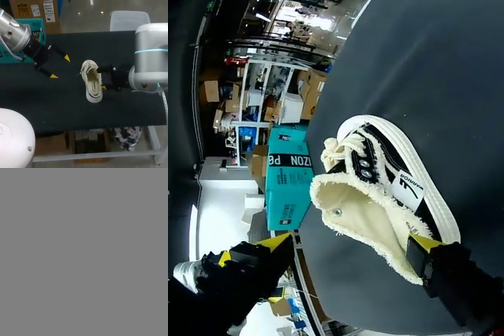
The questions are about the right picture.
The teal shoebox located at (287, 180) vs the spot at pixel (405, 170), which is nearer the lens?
spot at pixel (405, 170)
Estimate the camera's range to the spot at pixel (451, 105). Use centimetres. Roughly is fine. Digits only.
14
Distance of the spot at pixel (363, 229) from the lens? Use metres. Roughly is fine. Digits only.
0.17
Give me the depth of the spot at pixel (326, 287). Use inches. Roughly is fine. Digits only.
17
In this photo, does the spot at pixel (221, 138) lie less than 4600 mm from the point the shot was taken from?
yes
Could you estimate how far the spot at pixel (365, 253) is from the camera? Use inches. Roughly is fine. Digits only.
11
